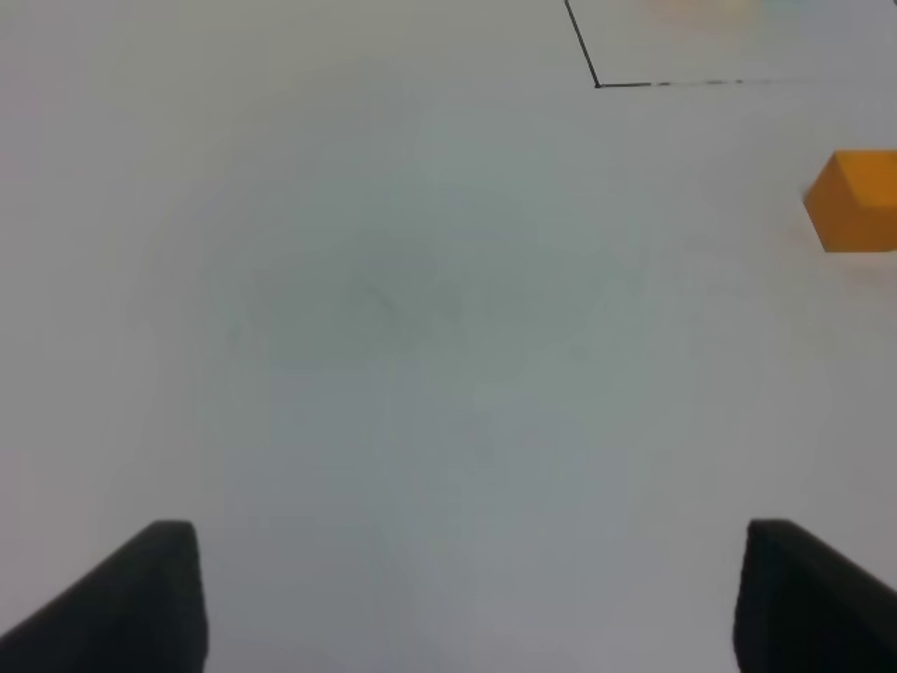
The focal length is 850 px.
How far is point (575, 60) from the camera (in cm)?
52.6
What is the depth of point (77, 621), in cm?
9.0
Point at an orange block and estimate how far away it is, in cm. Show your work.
Position in the image: (854, 201)
Edge pixels: (850, 150), (850, 251)
Apparent size = 251 − 150 = 101 px
Physical size ≈ 5.2 cm
Distance from the camera = focal length × physical size / apparent size = 850 × 5.2 / 101 = 43.8 cm
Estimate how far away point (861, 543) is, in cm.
34.8
